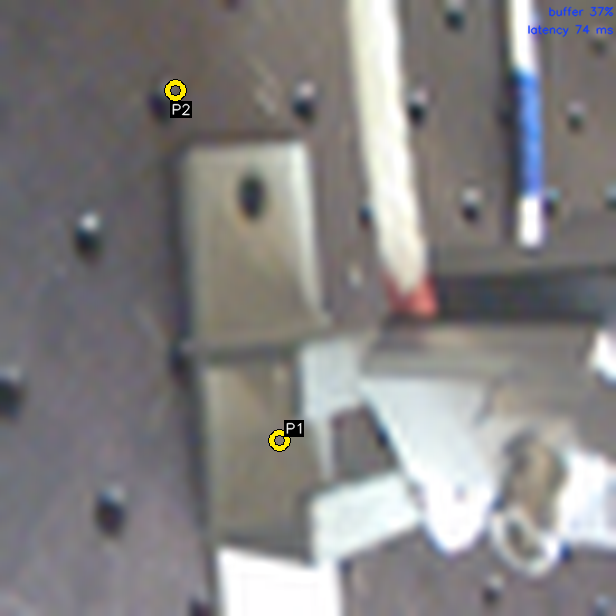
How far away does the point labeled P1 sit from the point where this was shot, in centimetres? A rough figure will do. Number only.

19

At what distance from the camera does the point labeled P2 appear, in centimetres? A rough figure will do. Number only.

19

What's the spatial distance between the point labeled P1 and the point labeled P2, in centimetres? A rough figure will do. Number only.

5

